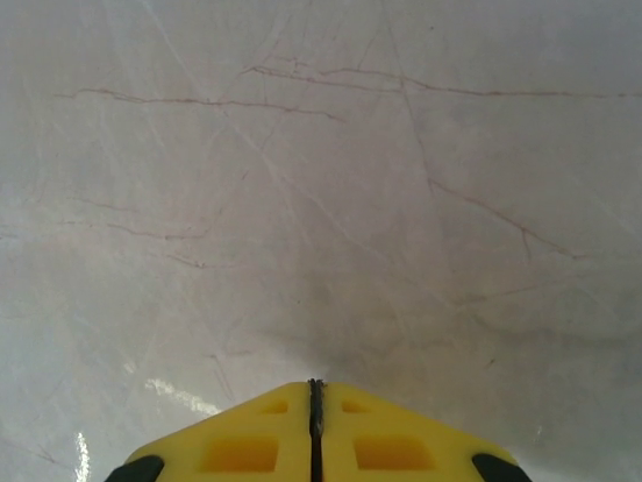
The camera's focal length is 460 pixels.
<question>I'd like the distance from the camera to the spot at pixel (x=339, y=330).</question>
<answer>Close to 9.6 cm.</answer>
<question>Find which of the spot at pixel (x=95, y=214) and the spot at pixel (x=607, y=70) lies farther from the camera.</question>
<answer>The spot at pixel (x=95, y=214).</answer>
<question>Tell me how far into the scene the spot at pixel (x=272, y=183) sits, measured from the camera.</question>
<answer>9.2 cm or so.</answer>
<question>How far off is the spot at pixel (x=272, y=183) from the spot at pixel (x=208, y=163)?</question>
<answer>The distance is about 1.6 cm.</answer>
